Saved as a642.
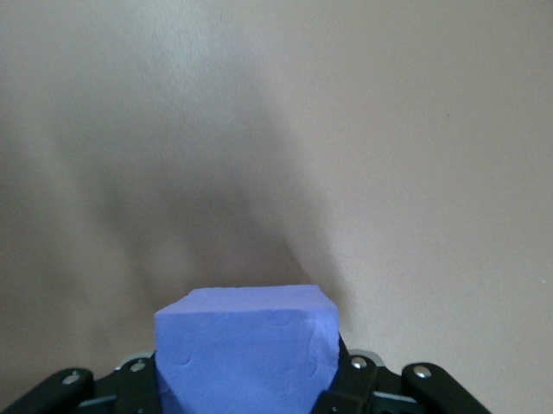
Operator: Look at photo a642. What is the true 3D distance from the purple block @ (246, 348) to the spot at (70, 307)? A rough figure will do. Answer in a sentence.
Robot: The distance from the purple block @ (246, 348) to the spot at (70, 307) is 12 cm.
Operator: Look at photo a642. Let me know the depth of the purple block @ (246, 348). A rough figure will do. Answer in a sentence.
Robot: The camera sees the purple block @ (246, 348) at a depth of 10 cm.
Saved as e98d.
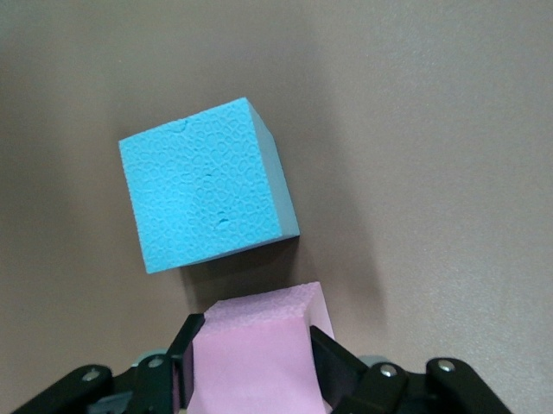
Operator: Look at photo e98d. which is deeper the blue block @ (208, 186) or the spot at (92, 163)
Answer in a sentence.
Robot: Of the blue block @ (208, 186) and the spot at (92, 163), the more remote from the camera is the spot at (92, 163).
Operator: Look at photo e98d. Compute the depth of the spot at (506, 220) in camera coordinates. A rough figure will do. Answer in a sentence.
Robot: The range from the camera to the spot at (506, 220) is 16 cm.
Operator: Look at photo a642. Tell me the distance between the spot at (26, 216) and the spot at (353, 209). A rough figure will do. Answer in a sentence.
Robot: The real-world distance between the spot at (26, 216) and the spot at (353, 209) is approximately 18 cm.
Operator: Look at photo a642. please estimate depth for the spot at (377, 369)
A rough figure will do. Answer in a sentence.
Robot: Looking through the camera, the spot at (377, 369) is about 11 cm away.
